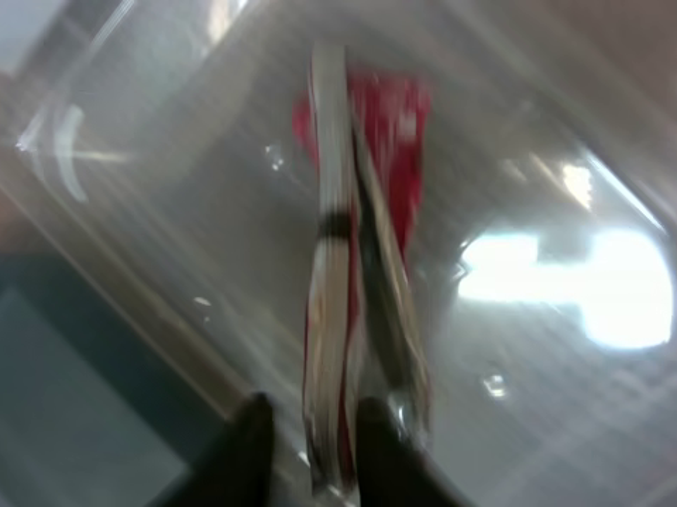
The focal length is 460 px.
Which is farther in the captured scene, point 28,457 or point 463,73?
point 28,457

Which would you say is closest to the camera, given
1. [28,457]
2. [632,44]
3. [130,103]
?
[632,44]

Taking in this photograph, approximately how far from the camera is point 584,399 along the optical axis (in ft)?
0.577

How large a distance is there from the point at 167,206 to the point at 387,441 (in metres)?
0.150

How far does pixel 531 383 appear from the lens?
0.584 ft

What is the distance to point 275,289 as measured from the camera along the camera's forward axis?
188 mm

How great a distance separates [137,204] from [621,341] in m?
0.197

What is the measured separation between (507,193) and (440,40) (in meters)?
0.060

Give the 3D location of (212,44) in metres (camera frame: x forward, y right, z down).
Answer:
(0.178, -0.050, -0.082)

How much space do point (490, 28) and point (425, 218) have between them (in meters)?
0.070

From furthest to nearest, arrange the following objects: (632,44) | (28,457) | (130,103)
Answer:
1. (28,457)
2. (130,103)
3. (632,44)

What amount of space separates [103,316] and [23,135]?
84mm

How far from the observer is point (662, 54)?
16.2 cm

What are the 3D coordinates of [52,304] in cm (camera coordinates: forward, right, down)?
(20.2, -13.1, 2.4)

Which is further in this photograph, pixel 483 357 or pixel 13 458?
pixel 13 458

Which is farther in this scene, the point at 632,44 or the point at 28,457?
the point at 28,457

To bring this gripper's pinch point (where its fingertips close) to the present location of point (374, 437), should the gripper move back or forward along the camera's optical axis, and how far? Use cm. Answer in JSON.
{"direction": "back", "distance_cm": 2.1}

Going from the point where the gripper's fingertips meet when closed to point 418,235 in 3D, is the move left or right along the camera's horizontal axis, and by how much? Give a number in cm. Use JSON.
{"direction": "right", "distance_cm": 3.6}

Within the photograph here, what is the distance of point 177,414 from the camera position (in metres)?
0.200

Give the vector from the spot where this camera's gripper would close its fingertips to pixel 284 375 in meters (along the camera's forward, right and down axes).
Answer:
(0.097, -0.017, 0.017)

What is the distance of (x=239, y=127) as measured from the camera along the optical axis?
182 millimetres

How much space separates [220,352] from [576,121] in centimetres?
16.3

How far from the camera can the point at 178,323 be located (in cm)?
19.5

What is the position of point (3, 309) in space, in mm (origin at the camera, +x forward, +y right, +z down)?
(207, -158, 26)

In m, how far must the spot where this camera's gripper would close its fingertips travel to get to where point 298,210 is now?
0.102

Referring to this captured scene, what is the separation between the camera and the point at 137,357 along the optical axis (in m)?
0.199

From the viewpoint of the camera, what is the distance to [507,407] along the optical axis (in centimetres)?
18.0
